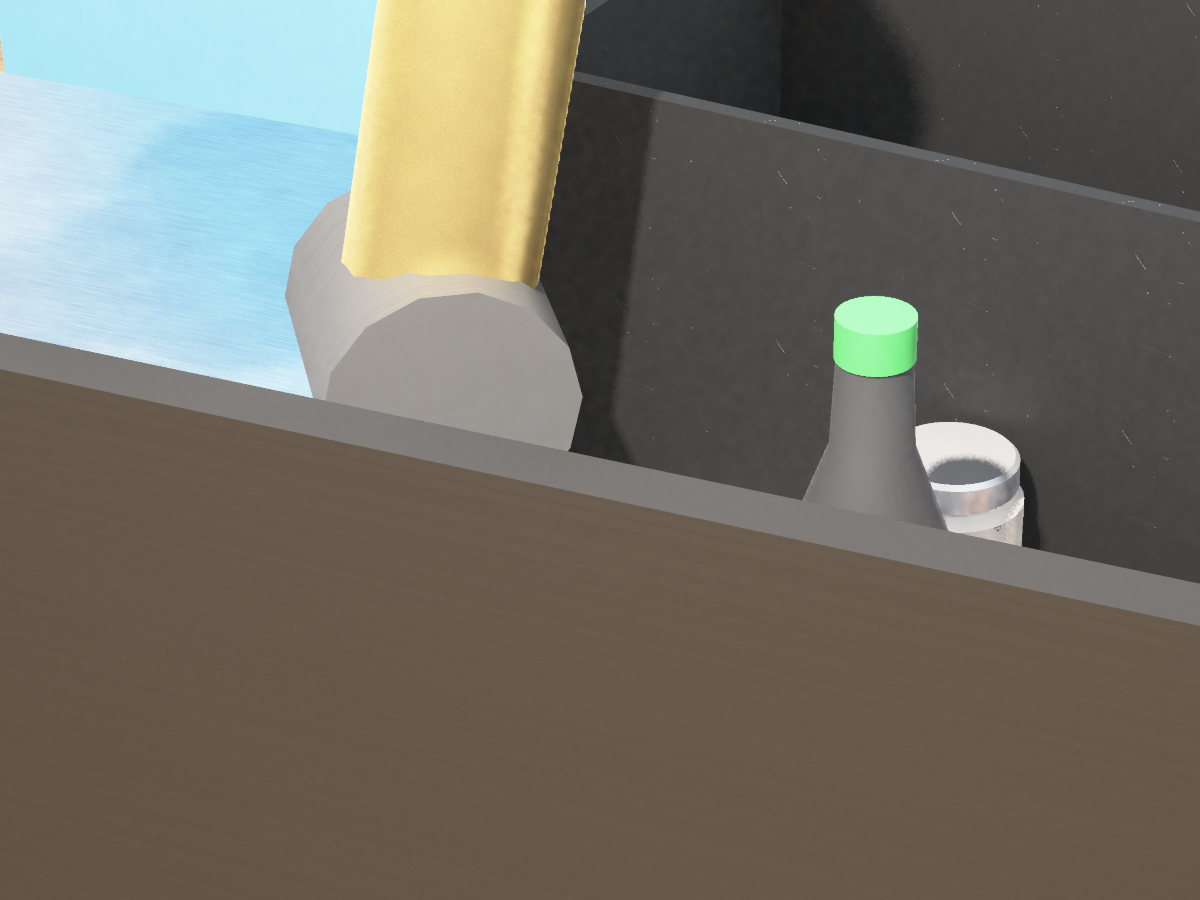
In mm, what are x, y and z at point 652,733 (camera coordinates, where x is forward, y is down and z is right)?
(930, 82, 15)

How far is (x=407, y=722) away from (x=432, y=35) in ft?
1.118

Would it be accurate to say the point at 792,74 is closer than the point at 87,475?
No

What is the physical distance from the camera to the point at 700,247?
1.366 meters

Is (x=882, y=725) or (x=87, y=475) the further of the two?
(x=87, y=475)

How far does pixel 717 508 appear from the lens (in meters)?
0.891

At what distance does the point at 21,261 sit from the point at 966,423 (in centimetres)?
60.7

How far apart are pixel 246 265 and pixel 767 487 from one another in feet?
1.354

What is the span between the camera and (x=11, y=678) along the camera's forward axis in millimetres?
1030

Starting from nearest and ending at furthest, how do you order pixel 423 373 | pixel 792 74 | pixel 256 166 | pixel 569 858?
1. pixel 569 858
2. pixel 423 373
3. pixel 792 74
4. pixel 256 166

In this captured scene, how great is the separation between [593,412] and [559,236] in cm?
8.6

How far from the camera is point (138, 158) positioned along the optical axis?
1823 millimetres

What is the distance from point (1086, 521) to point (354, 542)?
471 mm

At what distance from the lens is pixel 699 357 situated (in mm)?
1393

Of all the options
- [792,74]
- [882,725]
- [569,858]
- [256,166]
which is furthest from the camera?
[256,166]

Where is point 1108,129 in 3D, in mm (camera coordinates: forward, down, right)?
(1528, -153, 243)

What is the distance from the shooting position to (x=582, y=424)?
144.6 cm

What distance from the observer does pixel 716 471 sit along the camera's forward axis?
141.7 centimetres

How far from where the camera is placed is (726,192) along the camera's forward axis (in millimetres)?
1346

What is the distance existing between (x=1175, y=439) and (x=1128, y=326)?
0.051 metres

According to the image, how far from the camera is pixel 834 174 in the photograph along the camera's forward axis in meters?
1.314

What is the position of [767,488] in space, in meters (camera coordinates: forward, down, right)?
(1.406, 0.017, 0.074)

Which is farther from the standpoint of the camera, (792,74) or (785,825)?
(792,74)
